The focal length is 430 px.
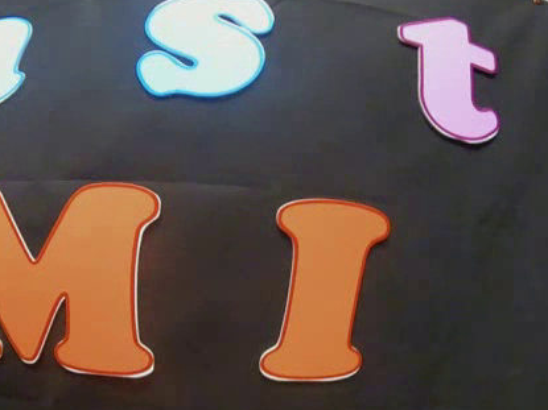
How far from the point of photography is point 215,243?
0.546 metres

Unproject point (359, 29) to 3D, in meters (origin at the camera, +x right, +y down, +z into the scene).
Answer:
(0.139, -0.336, 0.632)

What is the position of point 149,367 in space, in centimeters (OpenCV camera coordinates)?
(-17.4, 25.0, 52.9)

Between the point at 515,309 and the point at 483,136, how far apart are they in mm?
328

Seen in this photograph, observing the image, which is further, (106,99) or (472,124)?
(472,124)

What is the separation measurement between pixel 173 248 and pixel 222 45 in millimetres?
349

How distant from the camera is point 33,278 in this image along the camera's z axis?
0.500 meters

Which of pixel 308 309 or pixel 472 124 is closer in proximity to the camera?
pixel 308 309

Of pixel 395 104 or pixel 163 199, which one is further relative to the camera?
pixel 395 104

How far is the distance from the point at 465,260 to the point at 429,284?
0.077 meters

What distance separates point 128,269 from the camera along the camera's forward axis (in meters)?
0.522

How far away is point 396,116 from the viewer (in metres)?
0.615

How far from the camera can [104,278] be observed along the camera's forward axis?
1.693 ft

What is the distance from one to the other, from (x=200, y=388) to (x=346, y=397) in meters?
0.231

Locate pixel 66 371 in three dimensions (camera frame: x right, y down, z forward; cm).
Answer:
(-30.1, 25.6, 51.2)

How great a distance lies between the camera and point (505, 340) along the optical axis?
2.011 ft

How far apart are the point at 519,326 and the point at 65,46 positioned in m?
0.895

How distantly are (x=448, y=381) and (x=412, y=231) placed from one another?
29.4 cm

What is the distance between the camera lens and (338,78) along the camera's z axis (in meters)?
0.609

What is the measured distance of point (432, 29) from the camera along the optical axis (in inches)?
25.77

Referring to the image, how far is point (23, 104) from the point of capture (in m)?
0.541
